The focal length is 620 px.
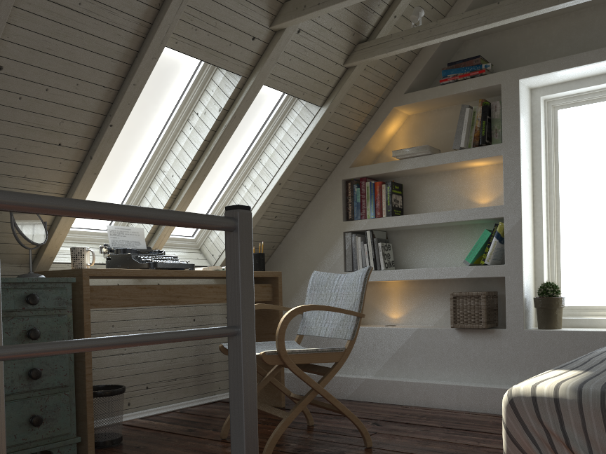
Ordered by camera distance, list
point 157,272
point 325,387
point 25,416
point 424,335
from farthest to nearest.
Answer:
point 325,387 → point 424,335 → point 157,272 → point 25,416

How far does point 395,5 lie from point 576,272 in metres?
1.73

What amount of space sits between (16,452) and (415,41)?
254cm

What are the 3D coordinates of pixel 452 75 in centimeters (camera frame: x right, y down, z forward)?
(84, -84, 357)

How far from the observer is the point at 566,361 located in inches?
121

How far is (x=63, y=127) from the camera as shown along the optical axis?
2.60 m

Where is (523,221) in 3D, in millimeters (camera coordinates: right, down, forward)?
(1175, -27, 3288)

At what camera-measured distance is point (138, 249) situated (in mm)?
3214

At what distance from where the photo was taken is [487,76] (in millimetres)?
3452

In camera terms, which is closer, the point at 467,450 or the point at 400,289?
the point at 467,450

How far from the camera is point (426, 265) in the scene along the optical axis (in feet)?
12.5

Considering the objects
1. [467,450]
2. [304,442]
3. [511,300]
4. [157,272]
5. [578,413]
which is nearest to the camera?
[578,413]

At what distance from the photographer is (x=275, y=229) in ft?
13.4

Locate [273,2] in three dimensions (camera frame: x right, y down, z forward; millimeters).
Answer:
(-128, -969, 2823)

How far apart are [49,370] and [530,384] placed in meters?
1.83

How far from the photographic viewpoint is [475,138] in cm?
348

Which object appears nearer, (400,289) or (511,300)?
(511,300)

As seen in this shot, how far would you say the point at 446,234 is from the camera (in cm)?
374

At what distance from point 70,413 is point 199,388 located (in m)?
1.37

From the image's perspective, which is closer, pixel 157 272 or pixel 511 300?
pixel 157 272

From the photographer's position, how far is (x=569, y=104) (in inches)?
137

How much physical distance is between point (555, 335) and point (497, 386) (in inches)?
16.2

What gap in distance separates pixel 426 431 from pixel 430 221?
125cm
